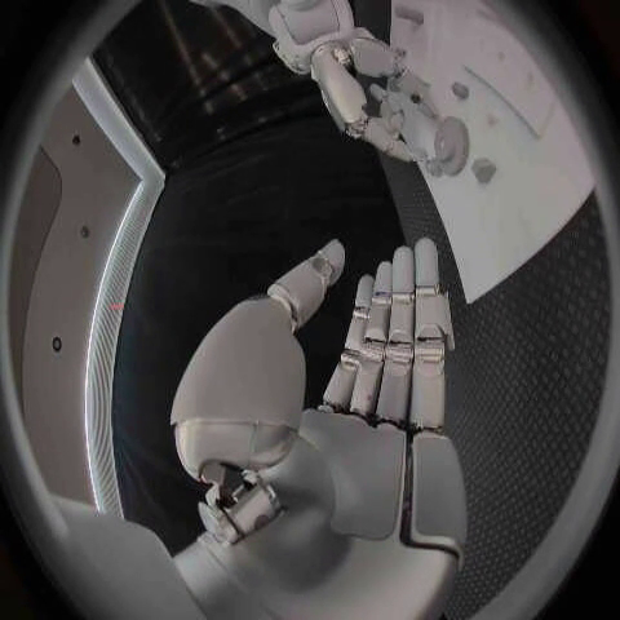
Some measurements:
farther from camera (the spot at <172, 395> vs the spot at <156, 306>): The spot at <156, 306>.
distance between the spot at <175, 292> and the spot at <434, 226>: 1048 millimeters.
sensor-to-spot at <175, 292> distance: 749 millimeters.
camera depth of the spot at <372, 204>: 736 millimeters.
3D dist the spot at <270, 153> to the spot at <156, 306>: 1029 millimeters.
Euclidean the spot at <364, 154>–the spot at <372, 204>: 367 millimeters.
